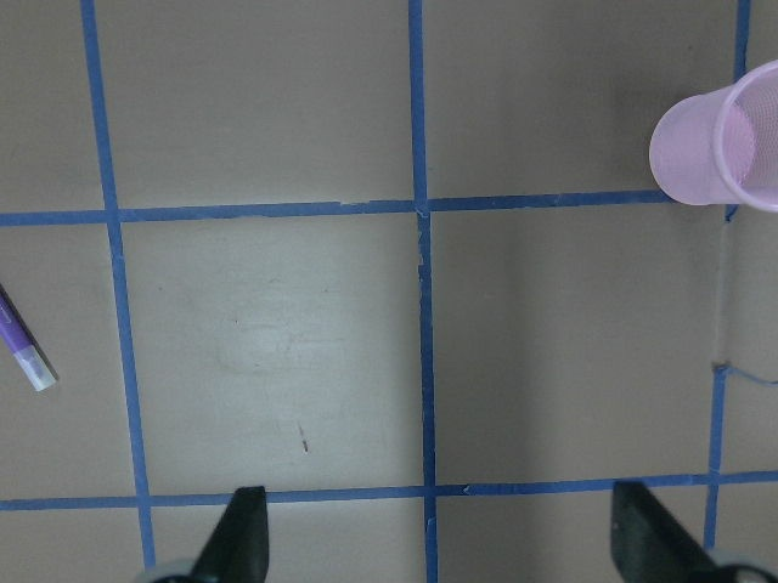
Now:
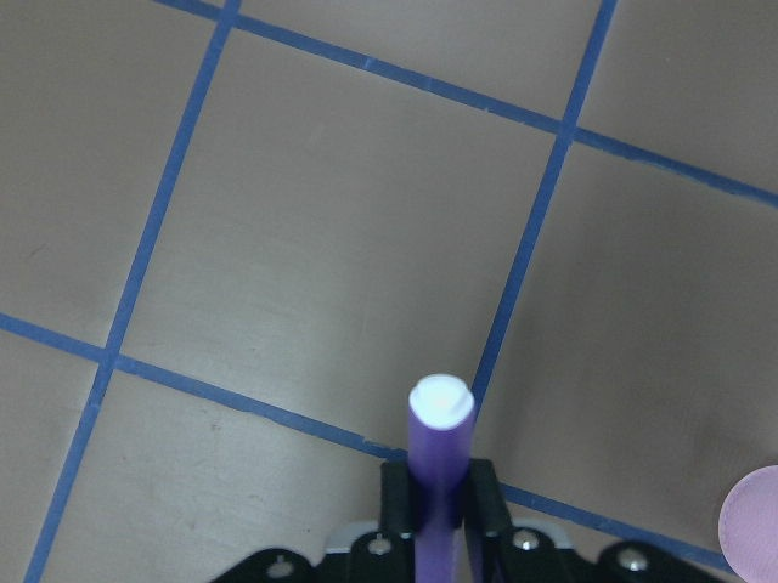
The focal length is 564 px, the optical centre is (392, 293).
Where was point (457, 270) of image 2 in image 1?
[364, 30]
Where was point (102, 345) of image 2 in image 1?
[102, 207]
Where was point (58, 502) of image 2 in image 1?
[126, 341]
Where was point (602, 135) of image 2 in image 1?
out of view
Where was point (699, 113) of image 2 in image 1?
out of view
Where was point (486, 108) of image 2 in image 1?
out of view
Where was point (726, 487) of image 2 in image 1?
[648, 132]
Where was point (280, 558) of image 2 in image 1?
on the gripper
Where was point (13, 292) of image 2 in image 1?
[12, 191]
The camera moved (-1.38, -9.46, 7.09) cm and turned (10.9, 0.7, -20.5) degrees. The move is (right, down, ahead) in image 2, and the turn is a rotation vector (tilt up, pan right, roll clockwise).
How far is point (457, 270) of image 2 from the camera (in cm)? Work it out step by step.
Same point in image 1: (364, 30)
Lens distortion: small
Corrected for the turn = (364, 30) rotated by (-10.9, -0.7, 20.5) degrees = (429, 154)
Disparity in y = 154 - 270 = -116 px
Pixels from centre = 154 - 293 = -139 px
Depth = (focal length * move down - pixels from centre * move ahead) / disparity = (564 * (-9.46) - (-139) * 7.09) / (-116) = (-5335.44 - (-985.51)) / (-116) = -4349.93 / (-116) = 37.5 cm
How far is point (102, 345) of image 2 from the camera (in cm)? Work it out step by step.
Same point in image 1: (102, 207)
Lens distortion: small
Corrected for the turn = (102, 207) rotated by (-10.9, -0.7, 20.5) degrees = (130, 218)
Disparity in y = 218 - 345 = -127 px
Pixels from centre = 218 - 293 = -75 px
Depth = (focal length * move down - pixels from centre * move ahead) / disparity = (564 * (-9.46) - (-75) * 7.09) / (-127) = (-5335.44 - (-531.75)) / (-127) = -4803.69 / (-127) = 37.8 cm
